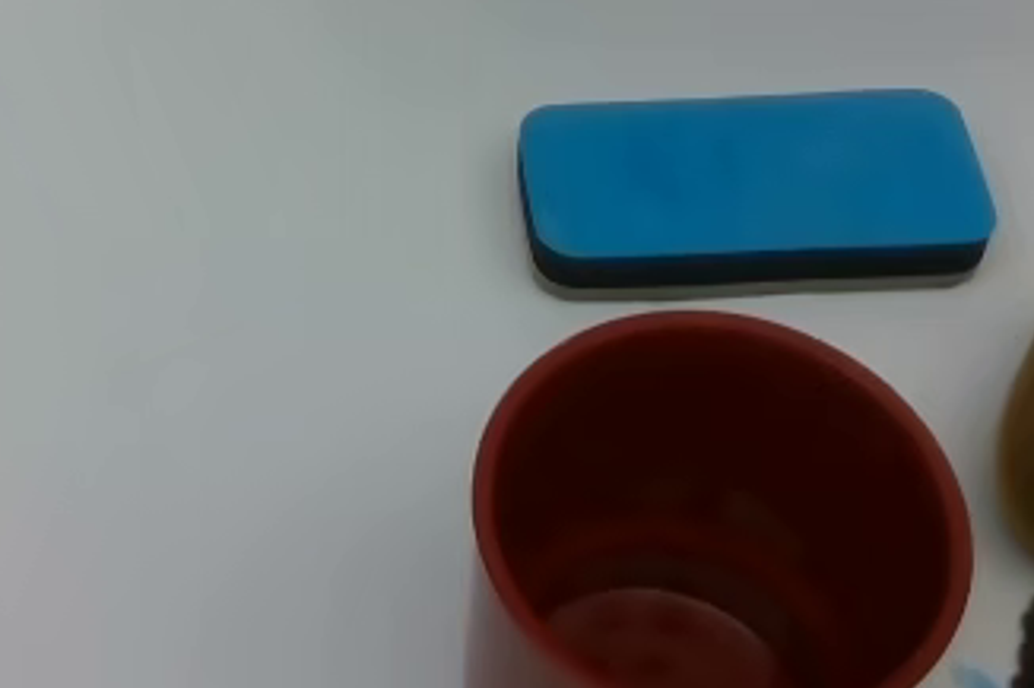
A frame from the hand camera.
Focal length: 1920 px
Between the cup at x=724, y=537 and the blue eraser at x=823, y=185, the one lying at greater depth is the blue eraser.
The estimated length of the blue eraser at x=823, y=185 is 11.1 centimeters.
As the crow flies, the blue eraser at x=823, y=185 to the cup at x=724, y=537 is 11.2 centimeters.
